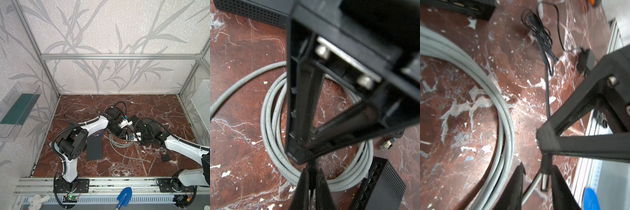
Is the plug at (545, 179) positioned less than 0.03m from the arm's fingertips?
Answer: yes
